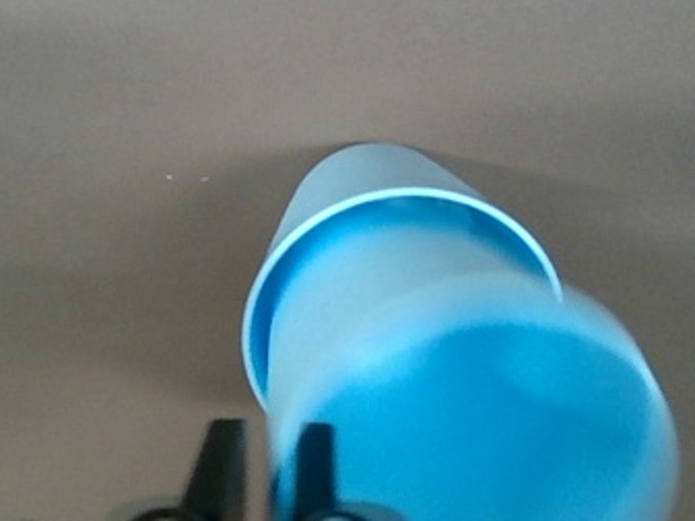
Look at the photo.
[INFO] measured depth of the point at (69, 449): 0.29 meters
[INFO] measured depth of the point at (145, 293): 0.27 meters
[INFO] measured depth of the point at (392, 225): 0.22 meters
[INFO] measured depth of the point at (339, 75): 0.25 meters
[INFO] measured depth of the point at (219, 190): 0.26 meters
